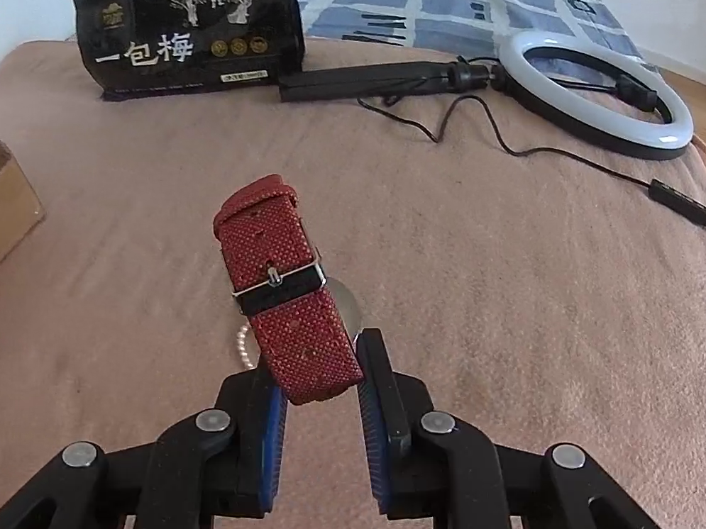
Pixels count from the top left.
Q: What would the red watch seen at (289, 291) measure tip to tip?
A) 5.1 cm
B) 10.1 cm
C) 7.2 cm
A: A)
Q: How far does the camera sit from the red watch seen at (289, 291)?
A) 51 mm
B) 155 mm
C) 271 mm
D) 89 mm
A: D)
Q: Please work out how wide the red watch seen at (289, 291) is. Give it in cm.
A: 1.9 cm
